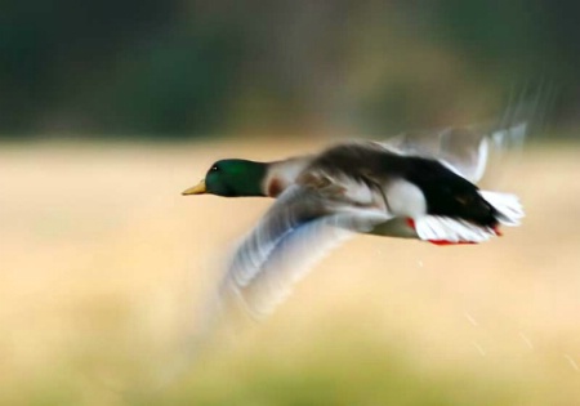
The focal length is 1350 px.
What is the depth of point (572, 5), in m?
2.125
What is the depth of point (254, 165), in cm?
209.2
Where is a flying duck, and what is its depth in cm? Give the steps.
Pixel: (358, 204)
Endpoints: (183, 193), (523, 132)
Apparent size = sqrt((523 - 183)^2 + (193 - 132)^2) = 345 px
Real size ≈ 53.0 cm
Distance = focal length * real size / apparent size = 1350 * 53.0 / 345 = 207.4 cm
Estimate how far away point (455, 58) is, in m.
2.113
